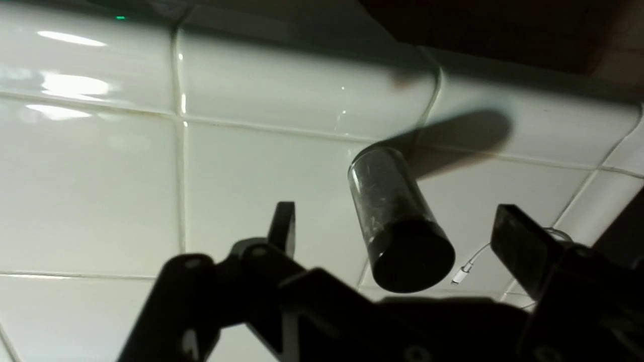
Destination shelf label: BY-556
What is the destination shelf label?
The destination shelf label is BY-556.
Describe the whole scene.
A black gripper reaches in from the bottom of the view over glossy white tiles with pale grout lines. Between its fingers is a see-through cylindrical container with a black top, casting a dark shadow on the tiles. A white cable with a small connector lies to the right, and the area along the top right is dark.
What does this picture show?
A small clear container with a black top stands on a white tiled surface between the dark fingers of a gripper.
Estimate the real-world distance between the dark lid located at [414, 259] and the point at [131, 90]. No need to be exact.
The distance from the dark lid located at [414, 259] to the point at [131, 90] is 0.19 m.
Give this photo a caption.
A gripper poised around a small black-topped container on white tiles.
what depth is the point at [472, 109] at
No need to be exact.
From where the picture was taken, the point at [472, 109] is about 0.25 m away.
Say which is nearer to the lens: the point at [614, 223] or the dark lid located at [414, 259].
Of the point at [614, 223] and the dark lid located at [414, 259], the camera is closer to the dark lid located at [414, 259].
